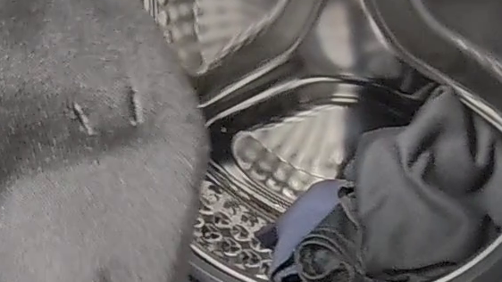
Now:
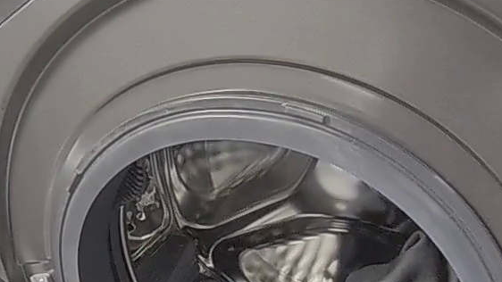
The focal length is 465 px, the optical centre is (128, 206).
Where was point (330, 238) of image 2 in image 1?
[335, 112]
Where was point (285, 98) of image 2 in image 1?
out of view
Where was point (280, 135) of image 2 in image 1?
out of view
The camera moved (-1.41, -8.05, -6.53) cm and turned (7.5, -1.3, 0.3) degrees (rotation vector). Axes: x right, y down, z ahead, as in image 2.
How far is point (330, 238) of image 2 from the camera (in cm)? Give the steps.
Same point in image 1: (335, 112)
Lens distortion: too large to triangulate
Depth by eye ≈ 54.1 cm
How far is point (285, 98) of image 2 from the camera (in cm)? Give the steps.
Same point in image 1: out of view, so can't triangulate
Depth by eye ≈ 21.0 cm
